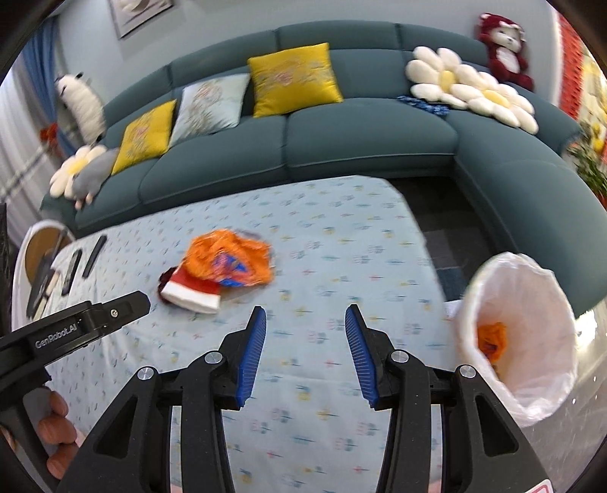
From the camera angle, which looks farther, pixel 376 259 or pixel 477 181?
pixel 477 181

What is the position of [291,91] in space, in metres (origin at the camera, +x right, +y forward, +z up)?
(-0.064, 0.925, 0.776)

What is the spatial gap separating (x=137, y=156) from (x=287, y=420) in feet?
4.621

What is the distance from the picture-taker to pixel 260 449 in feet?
0.651

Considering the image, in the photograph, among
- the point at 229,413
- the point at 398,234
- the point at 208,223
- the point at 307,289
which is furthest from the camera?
the point at 208,223

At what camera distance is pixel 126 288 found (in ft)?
1.276

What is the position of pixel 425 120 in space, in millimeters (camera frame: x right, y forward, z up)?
(493, 755, 549)

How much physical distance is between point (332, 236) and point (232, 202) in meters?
0.250

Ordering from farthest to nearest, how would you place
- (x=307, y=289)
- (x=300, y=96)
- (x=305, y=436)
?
(x=300, y=96) > (x=307, y=289) > (x=305, y=436)

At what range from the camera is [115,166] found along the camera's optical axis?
3.254 ft

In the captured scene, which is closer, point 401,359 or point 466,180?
point 401,359

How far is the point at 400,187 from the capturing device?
1107 millimetres

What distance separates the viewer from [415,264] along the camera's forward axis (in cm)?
32.4

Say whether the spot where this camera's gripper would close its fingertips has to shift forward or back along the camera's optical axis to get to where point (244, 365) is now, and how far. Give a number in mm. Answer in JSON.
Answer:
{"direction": "back", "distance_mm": 49}

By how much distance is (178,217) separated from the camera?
1.665 feet

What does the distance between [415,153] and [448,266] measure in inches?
17.68

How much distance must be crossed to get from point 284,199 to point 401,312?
31.4 centimetres

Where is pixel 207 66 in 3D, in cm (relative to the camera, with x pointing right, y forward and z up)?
(-58.4, 98.1, 113.3)

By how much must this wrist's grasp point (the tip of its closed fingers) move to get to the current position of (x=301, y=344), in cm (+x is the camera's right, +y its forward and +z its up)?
(-0.6, 15.1, -7.5)

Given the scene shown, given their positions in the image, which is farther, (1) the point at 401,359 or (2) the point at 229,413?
(2) the point at 229,413

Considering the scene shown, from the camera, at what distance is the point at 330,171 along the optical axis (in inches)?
32.53

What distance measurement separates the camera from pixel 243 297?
1.111 ft

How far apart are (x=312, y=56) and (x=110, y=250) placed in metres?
1.204

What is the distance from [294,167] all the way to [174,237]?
523 mm

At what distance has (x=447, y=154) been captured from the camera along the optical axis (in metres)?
0.745

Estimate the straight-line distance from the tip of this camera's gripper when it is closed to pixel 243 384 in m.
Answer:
0.062

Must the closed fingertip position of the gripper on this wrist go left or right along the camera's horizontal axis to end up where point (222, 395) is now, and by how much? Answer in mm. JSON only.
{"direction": "left", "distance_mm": 28}
